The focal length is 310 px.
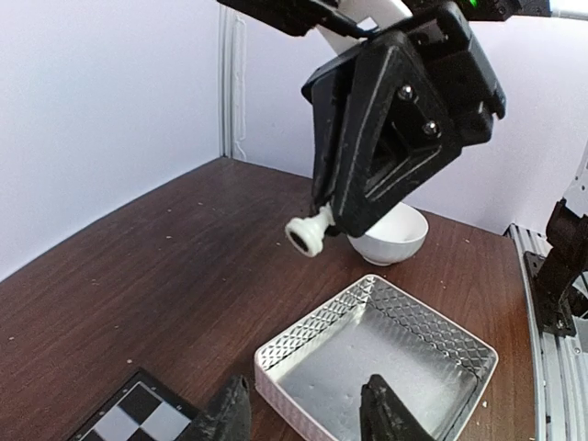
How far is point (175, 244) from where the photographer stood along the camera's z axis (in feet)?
1.43

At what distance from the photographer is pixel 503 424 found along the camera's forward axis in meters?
0.22

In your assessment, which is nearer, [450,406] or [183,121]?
[450,406]

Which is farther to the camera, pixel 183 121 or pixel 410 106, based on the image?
pixel 183 121

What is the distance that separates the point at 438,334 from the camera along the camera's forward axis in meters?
0.29

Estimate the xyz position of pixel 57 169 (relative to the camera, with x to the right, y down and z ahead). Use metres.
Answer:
(-0.408, -0.101, 0.399)

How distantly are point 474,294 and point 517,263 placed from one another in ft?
0.51

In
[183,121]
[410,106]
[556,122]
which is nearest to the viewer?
[410,106]

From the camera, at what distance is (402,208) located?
17.71 inches

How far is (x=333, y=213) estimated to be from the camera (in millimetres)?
112

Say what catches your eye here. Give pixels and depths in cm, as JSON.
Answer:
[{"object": "tray", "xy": [367, 358], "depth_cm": 29.4}]

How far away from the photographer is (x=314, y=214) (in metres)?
0.12

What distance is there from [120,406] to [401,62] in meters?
0.31

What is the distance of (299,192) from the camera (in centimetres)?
60.9

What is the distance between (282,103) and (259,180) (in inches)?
8.21

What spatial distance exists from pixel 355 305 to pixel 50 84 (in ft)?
1.82

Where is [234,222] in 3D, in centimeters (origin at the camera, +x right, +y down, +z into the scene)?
(-11.1, -1.2, 50.1)

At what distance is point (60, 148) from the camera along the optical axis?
15.46 inches
